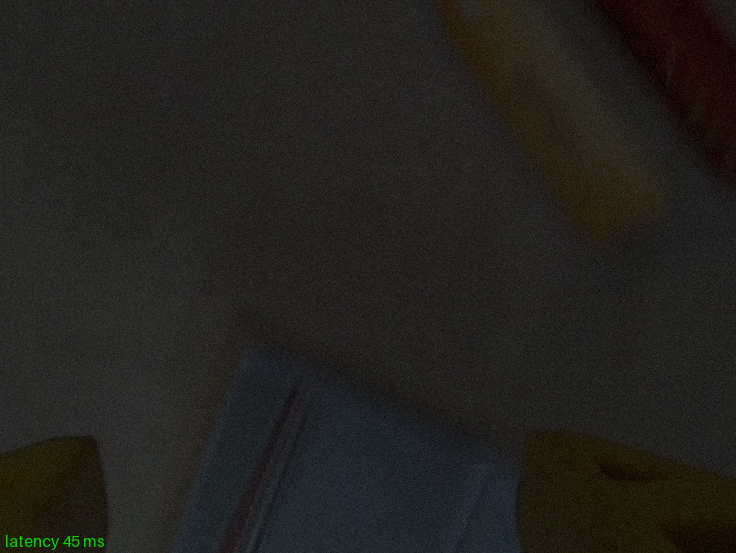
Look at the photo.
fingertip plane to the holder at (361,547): 4.3 inches
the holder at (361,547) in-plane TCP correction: 0.7 inches right; 5.7 inches down
